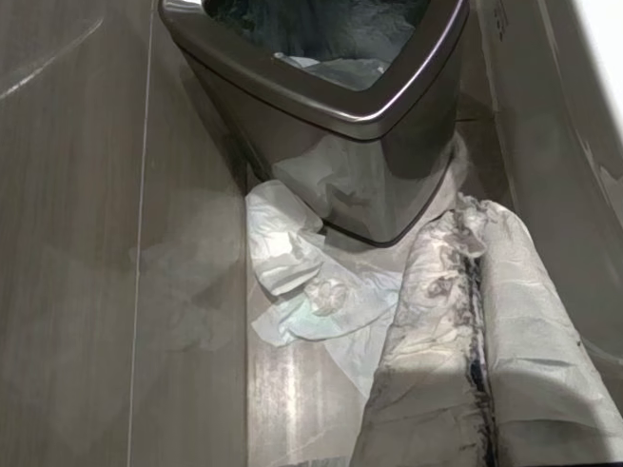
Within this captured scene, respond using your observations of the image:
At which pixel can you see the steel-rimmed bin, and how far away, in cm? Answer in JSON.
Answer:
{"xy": [317, 92], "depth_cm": 50.1}

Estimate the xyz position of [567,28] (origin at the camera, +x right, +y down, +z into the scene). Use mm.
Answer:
(149, -120, 354)

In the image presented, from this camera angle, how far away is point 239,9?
1.953 feet

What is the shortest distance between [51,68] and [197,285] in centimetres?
26.3

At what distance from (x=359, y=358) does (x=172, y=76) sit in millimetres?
364

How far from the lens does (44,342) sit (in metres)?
0.381

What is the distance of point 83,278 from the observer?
428 mm

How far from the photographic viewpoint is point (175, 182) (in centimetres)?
59.9

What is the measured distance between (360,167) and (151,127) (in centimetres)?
18.1

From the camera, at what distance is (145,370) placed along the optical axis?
0.499 meters

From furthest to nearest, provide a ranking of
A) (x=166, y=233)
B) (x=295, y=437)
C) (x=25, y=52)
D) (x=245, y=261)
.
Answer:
(x=245, y=261)
(x=295, y=437)
(x=166, y=233)
(x=25, y=52)

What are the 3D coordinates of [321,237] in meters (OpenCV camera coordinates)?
(0.014, 0.006, 0.742)

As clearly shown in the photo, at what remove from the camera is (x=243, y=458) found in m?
0.703

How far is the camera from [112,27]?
0.505 meters

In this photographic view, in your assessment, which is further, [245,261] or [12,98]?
[245,261]

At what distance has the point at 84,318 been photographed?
16.76 inches

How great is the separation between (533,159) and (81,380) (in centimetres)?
57.4

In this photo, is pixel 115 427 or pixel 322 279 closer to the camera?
pixel 115 427
